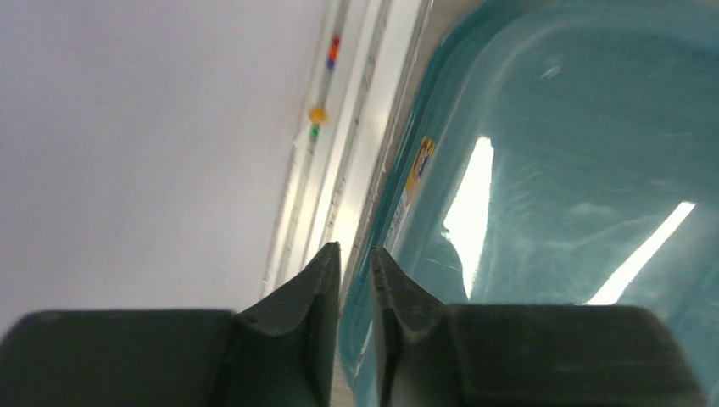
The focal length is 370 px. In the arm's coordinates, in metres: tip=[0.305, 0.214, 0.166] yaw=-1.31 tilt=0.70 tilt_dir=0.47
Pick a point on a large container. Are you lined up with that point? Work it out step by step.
Large container: at (550, 203)
Where the gripper would land if lowered vertically: (388, 193)
Error right in the image ≈ 0.123 m
Error up in the image ≈ -0.004 m
Image right, in the arm's axes = (cos(yaw), sin(yaw)) = (cos(-1.31), sin(-1.31)) = (0.258, -0.966)
Image up, in the arm's axes = (-sin(yaw), cos(yaw)) = (0.966, 0.258)
Move = error right × image right + error up × image up = 0.123 × (0.258, -0.966) + (-0.004) × (0.966, 0.258) = (0.028, -0.120) m
New position = tip + move = (0.305, 0.214) + (0.028, -0.120) = (0.333, 0.094) m
Distance to move = √(0.028² + (-0.120)²) = 0.123 m
Lined up (within 0.02 m)? 0.123 ≥ 0.02, so no
